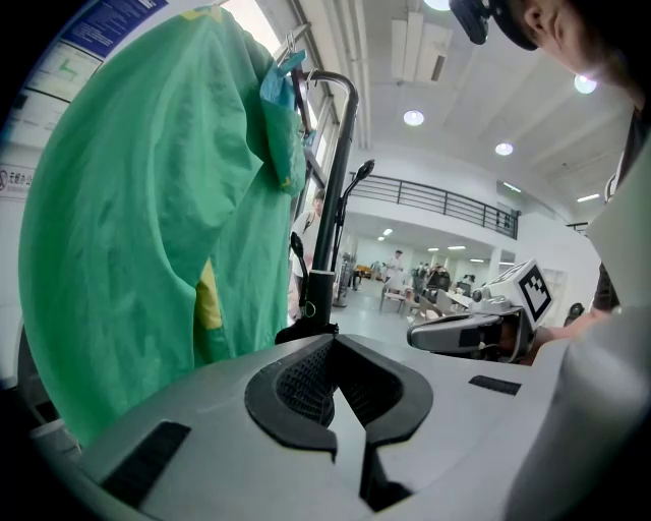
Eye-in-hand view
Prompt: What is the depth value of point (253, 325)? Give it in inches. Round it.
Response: approx. 10 inches

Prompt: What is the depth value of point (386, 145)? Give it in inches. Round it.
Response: approx. 159 inches

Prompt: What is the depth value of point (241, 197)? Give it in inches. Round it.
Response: approx. 5 inches

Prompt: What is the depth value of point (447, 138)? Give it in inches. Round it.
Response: approx. 118 inches

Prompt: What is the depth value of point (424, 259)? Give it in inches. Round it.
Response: approx. 170 inches

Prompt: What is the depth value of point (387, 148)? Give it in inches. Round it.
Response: approx. 160 inches

